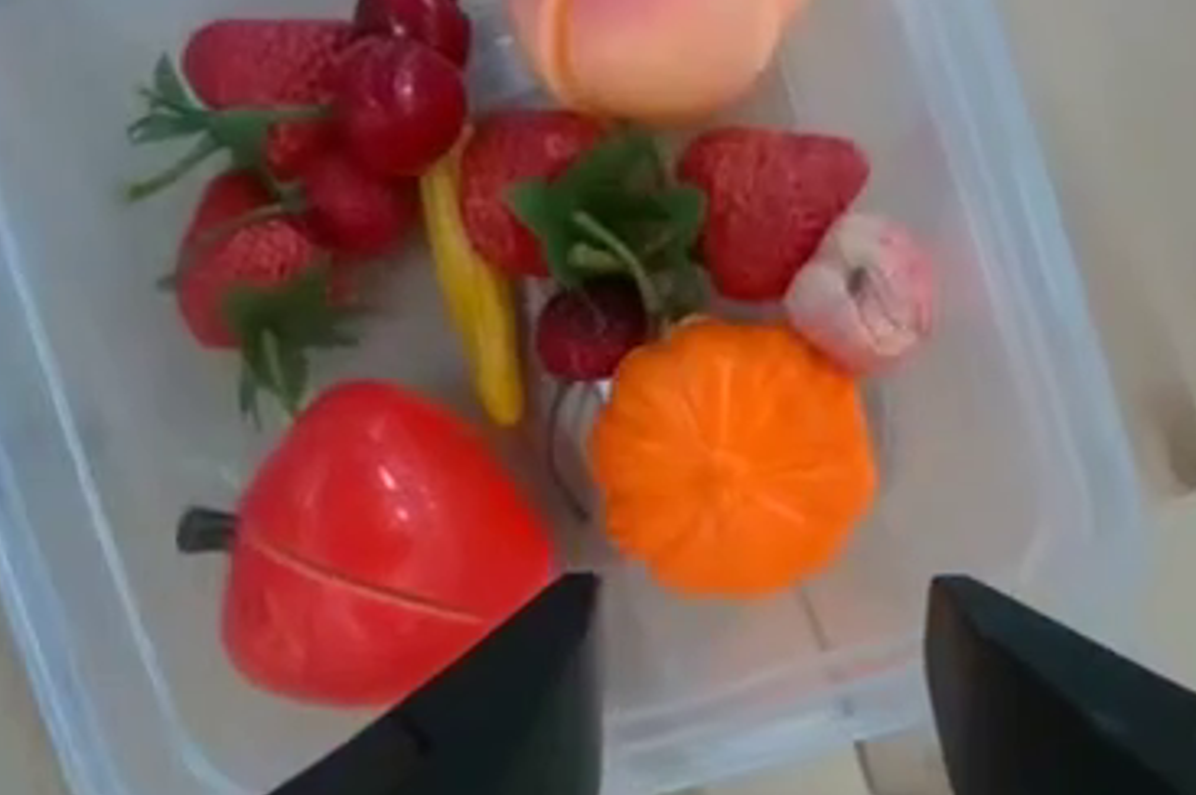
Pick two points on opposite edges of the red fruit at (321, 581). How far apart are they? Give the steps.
Physical size ≈ 5.8 cm
Edge pixels: (228, 658), (490, 443)
Size in the image = √((490 - 228)² + (658 - 443)²) = 339 px
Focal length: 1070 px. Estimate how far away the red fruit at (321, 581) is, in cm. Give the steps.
Distance from the camera = focal length × physical size / size in the image = 1070 × 5.8 / 339 = 18.3 cm
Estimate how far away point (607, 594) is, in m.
0.224
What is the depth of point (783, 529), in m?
0.183
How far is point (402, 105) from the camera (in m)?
0.190
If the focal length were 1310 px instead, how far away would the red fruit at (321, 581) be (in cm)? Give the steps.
Distance from the camera = focal length × physical size / size in the image = 1310 × 5.8 / 339 = 22.4 cm
